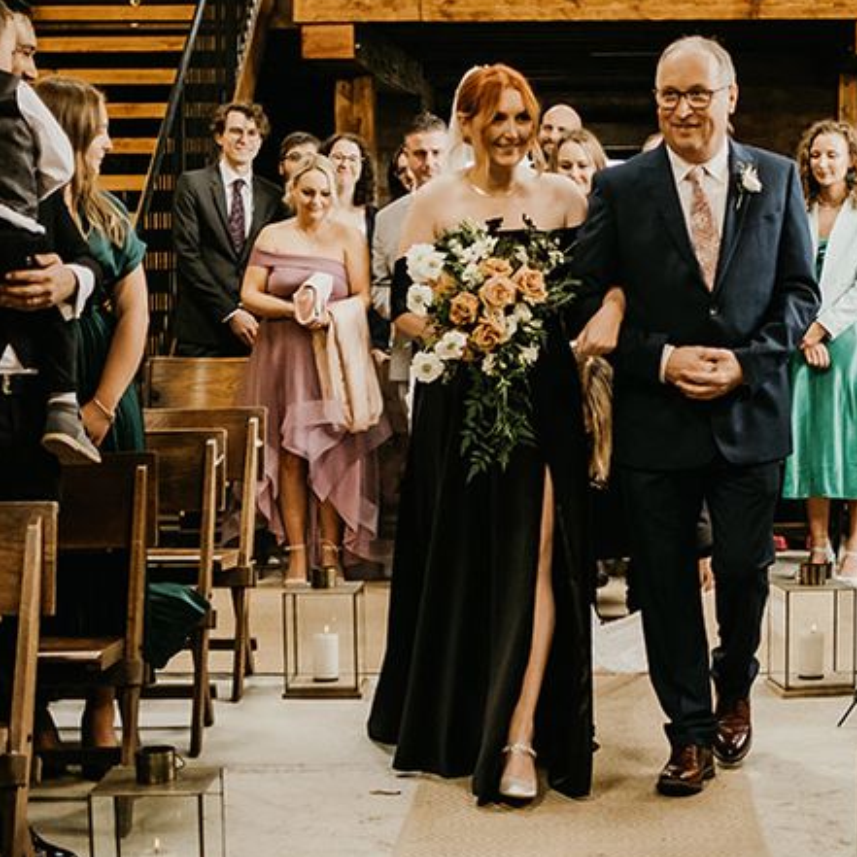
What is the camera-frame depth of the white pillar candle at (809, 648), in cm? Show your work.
Opposite edges: (812, 623), (810, 682)
Real size across the line of sight ≈ 19.2 cm
Size in the image = √((812 - 810)² + (682 - 623)²) = 59 px
Focal length ≈ 2090 px
Distance from the camera = focal length · real size / size in the image = 2090 · 19.2 / 59 = 680.1 cm
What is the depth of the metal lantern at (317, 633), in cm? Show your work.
Opposite edges: (322, 587), (322, 699)
Real size across the line of sight ≈ 37.5 cm
Size in the image = 699 - 587 = 112 px
Distance from the camera = focal length · real size / size in the image = 2090 · 37.5 / 112 = 699.8 cm
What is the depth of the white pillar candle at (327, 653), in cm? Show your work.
Opposite edges: (326, 625), (327, 682)
Real size across the line of sight ≈ 19.2 cm
Size in the image = √((327 - 326)² + (682 - 625)²) = 57 px
Distance from the camera = focal length · real size / size in the image = 2090 · 19.2 / 57 = 704.0 cm
